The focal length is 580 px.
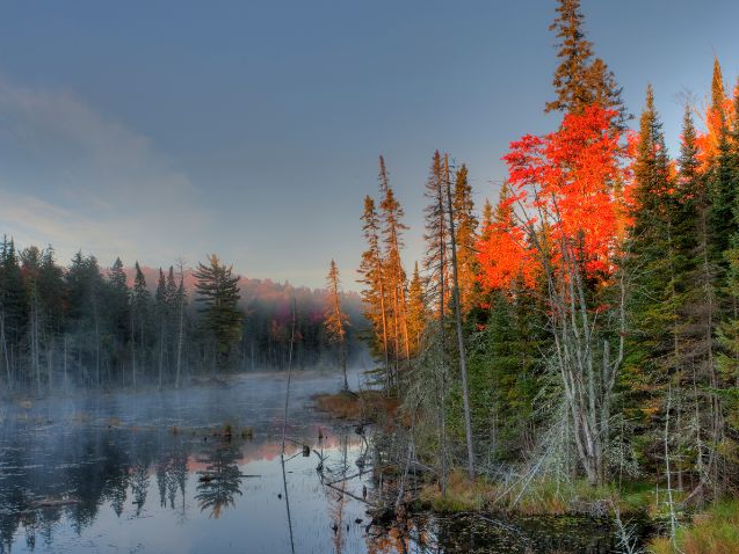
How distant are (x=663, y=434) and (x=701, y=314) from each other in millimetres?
4979

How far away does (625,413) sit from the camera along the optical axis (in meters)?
26.6

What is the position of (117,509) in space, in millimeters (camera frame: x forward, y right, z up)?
(24936, -11128, -10291)

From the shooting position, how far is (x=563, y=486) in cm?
2524

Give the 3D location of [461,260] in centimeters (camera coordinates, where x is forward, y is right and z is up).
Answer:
(5091, 790, 142)

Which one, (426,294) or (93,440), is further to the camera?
(93,440)

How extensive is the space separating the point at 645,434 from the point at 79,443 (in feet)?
126

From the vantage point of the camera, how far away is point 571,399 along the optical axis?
23.8 metres

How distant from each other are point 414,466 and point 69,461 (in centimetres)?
2205

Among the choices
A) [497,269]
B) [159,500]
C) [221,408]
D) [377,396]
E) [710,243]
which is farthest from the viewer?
[221,408]

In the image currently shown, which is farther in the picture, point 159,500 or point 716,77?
point 716,77

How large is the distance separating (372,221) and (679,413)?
36240mm

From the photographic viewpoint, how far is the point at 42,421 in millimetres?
54887

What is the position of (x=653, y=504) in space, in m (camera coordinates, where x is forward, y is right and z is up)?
(23.27, 11.18, -9.00)

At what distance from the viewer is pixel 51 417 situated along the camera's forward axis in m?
57.8

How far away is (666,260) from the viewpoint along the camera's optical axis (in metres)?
23.3

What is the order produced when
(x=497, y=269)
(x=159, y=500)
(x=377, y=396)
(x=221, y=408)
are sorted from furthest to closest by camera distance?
1. (x=221, y=408)
2. (x=377, y=396)
3. (x=497, y=269)
4. (x=159, y=500)

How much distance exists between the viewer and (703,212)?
867 inches

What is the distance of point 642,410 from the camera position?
25.2m

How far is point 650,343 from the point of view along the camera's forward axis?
24.1 m

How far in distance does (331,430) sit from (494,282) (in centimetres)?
1881

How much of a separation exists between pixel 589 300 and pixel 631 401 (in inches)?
272

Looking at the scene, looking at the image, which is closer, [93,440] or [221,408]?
[93,440]
